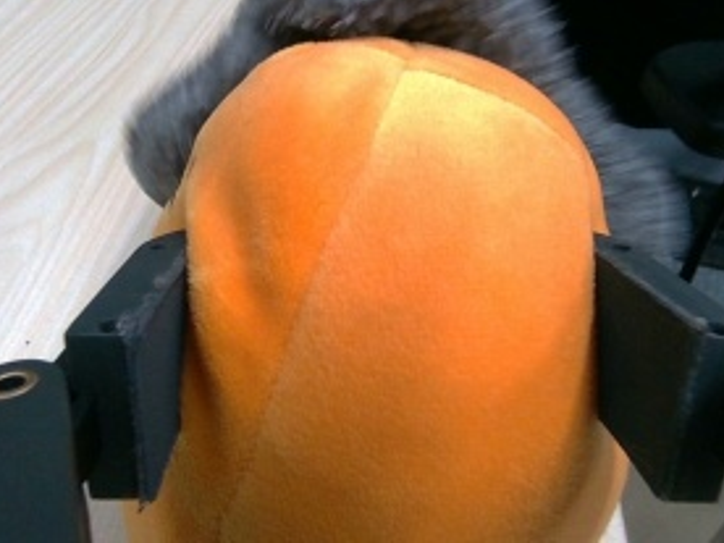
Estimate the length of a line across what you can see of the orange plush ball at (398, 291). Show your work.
Actual span: about 5.9 cm
Opposite edges: (190, 291), (591, 291)
Apparent span = 591 - 190 = 401 px
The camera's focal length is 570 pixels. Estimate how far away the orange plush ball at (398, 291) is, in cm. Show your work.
Distance = focal length * actual span / apparent span = 570 * 5.9 / 401 = 8.4 cm
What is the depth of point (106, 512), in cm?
16.5
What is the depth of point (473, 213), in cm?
7.9
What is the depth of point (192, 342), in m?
0.083
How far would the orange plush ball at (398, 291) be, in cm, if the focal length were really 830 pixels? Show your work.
Distance = focal length * actual span / apparent span = 830 * 5.9 / 401 = 12.2 cm
